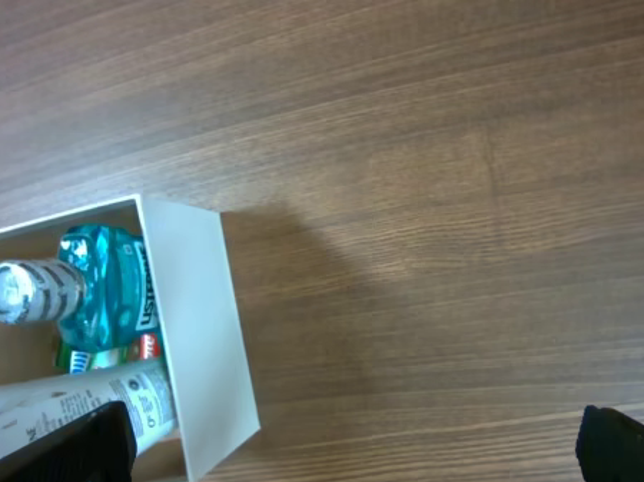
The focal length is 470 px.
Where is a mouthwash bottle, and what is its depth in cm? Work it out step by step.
Position in the image: (83, 291)
Edges: (58, 250), (81, 349)
Size in the image = √((81 - 58)² + (349 - 250)²) = 102 px
Real size ≈ 5.8 cm
Depth = focal length × real size / size in the image = 470 × 5.8 / 102 = 26.7 cm
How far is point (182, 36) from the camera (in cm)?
40.7
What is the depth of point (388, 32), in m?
0.37
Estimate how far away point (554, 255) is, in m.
0.34
